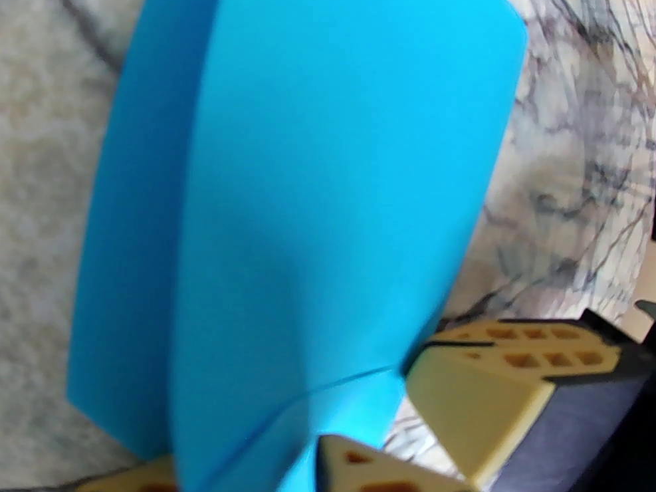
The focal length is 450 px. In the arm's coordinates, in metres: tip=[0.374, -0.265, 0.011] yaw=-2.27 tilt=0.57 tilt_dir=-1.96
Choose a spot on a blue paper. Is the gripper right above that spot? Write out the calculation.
Blue paper: pixel (363, 62)
Going straight down, the gripper lands at: (254, 437)
Offset right in the picture ≈ 0.017 m
Offset up in the picture ≈ 0.078 m
Picture right, in the arm's axes = (cos(yaw), sin(yaw)) = (cos(-2.27), sin(-2.27)) = (-0.644, -0.765)
Picture up, in the arm's axes = (-sin(yaw), cos(yaw)) = (0.765, -0.644)
Move = offset right × picture right + offset up × picture up = 0.017 × (-0.644, -0.765) + 0.078 × (0.765, -0.644) = (0.049, -0.063) m
New position = tip + move = (0.374, -0.265) + (0.049, -0.063) = (0.423, -0.328) m
Distance to move = √(0.049² + (-0.063)²) = 0.080 m
Lined up (within 0.02 m)? 0.080 ≥ 0.02, so no
